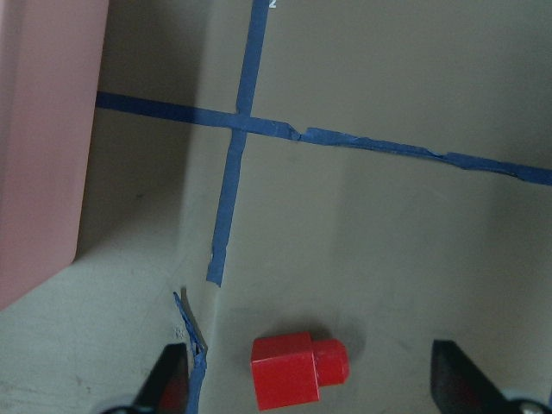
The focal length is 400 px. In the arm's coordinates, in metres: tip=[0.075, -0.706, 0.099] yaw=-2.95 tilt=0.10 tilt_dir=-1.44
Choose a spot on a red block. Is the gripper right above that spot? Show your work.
Red block: at (291, 366)
Spot straight below the gripper: (296, 293)
Gap right in the image ~ -0.005 m
Gap up in the image ~ -0.036 m
Image right, in the arm's axes = (cos(yaw), sin(yaw)) = (cos(-2.95), sin(-2.95)) = (-0.982, -0.190)
Image up, in the arm's axes = (-sin(yaw), cos(yaw)) = (0.190, -0.982)
Move = gap right * image right + gap up * image up = -0.005 * (-0.982, -0.190) + (-0.036) * (0.190, -0.982) = (-0.002, 0.036) m
Target = tip + move = (0.075, -0.706) + (-0.002, 0.036) = (0.073, -0.670) m
Length of the move = sqrt((-0.002)**2 + 0.036**2) = 0.036 m
Lined up (within 0.02 m)? 0.036 >= 0.02, so no
